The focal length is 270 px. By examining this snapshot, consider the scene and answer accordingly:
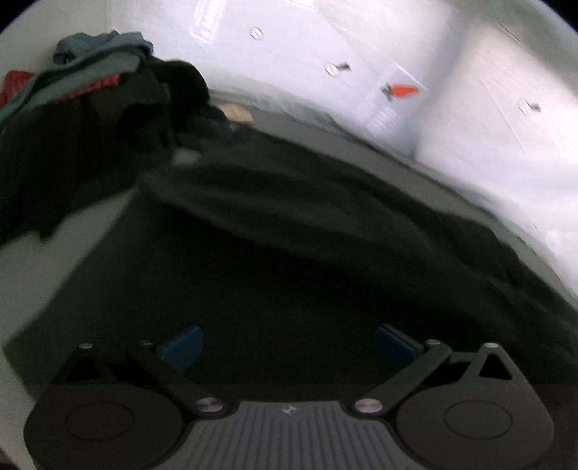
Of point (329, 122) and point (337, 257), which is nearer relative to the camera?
point (337, 257)

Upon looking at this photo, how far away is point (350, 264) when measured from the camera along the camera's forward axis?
0.25 meters

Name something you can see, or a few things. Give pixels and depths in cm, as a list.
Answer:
- grey table (54, 260): 22.9 cm

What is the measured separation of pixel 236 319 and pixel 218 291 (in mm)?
32

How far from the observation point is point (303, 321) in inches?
9.17

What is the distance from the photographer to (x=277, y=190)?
0.34 m

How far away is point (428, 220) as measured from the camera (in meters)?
0.35

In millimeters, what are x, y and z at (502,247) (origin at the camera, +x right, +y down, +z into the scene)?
(347, -9, 318)

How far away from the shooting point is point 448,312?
0.24 meters

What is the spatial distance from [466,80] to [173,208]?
53.7cm

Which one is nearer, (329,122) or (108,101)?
(108,101)

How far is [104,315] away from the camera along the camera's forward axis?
0.20m

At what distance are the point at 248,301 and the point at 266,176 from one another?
0.582 feet

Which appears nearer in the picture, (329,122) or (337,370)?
(337,370)

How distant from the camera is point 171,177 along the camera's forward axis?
0.29 meters

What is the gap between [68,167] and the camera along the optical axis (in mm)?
257

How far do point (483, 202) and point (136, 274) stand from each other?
0.66 meters

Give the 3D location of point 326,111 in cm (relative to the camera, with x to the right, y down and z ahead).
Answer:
(9.8, -30.6, 52.4)
